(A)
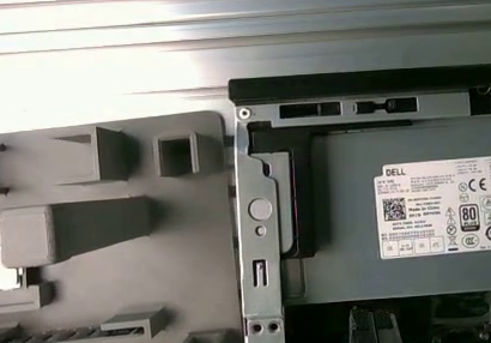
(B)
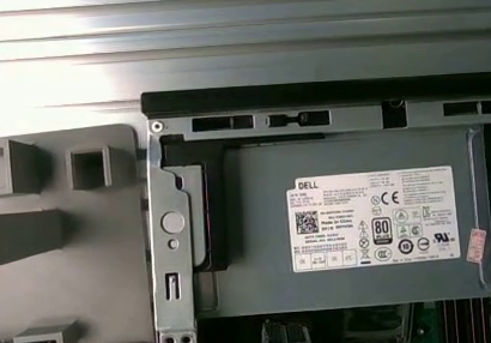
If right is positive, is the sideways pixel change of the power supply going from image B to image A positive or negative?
Positive
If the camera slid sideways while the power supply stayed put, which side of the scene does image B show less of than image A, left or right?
Left
